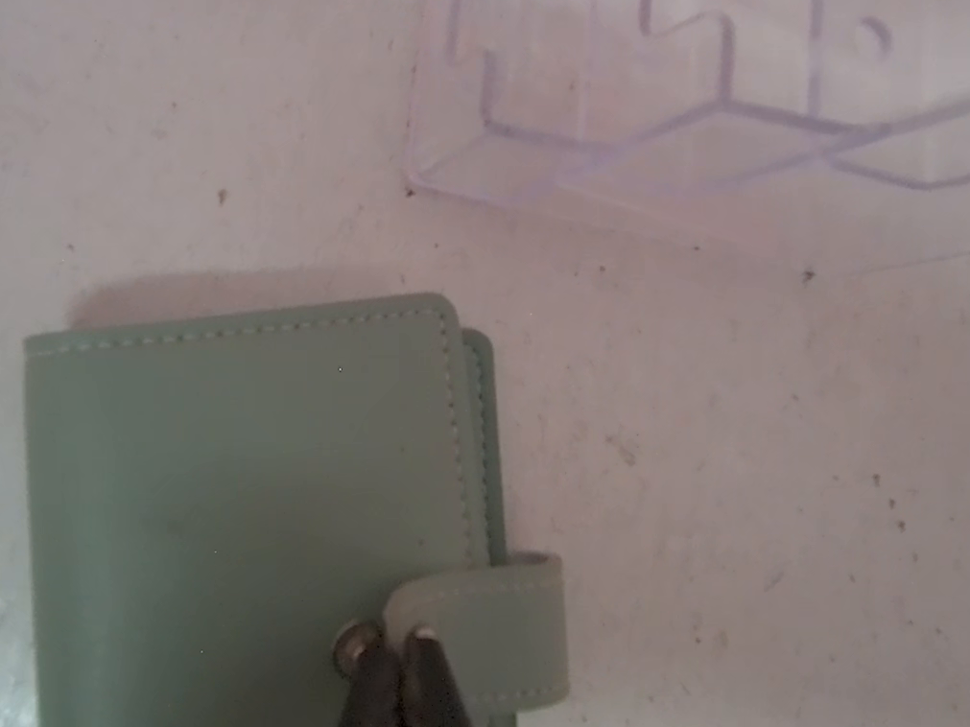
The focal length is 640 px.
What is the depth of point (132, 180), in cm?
11.7
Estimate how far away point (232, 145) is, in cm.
12.1
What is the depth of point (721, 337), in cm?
13.9
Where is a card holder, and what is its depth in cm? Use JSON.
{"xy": [248, 493], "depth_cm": 10.3}
